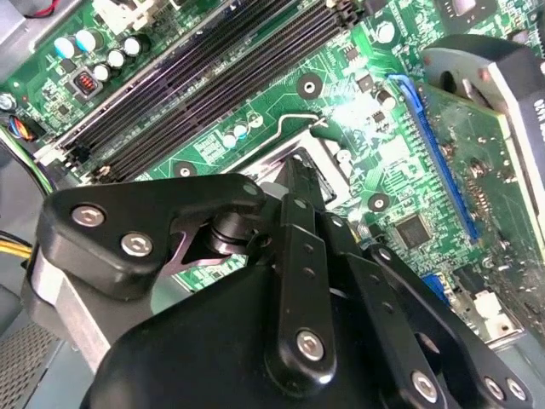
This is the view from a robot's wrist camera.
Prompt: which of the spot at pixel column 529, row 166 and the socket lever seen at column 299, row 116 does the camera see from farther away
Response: the socket lever seen at column 299, row 116

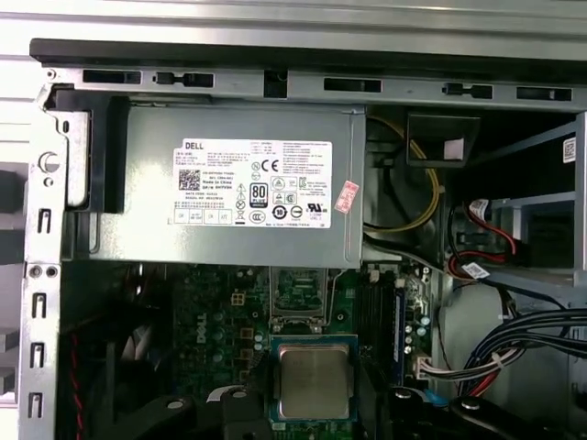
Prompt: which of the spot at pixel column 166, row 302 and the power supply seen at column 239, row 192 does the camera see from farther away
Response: the spot at pixel column 166, row 302

